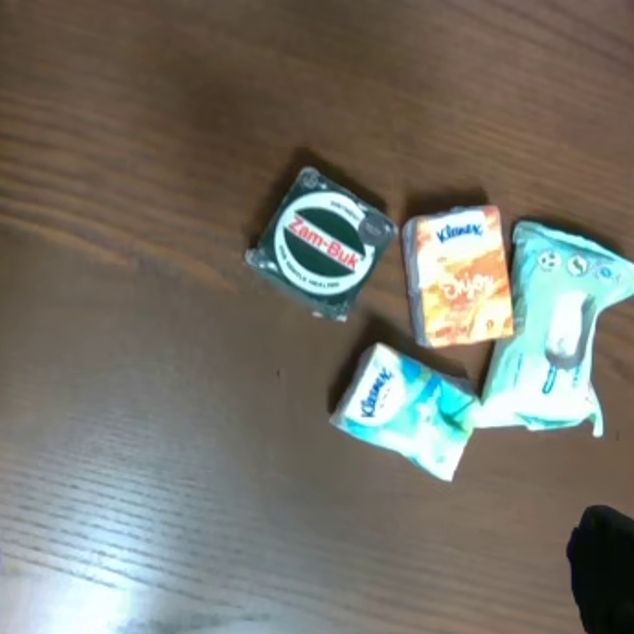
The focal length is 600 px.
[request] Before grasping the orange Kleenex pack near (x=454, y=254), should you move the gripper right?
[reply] yes
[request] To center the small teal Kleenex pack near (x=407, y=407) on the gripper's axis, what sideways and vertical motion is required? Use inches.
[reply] 2.7 to the right; 4.2 down
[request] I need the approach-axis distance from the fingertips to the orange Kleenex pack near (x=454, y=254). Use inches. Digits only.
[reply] 9.6
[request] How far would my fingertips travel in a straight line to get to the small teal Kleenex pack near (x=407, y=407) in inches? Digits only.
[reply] 9.3
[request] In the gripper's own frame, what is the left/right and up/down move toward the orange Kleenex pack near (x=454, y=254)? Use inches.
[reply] 3.8 to the right; 1.3 down
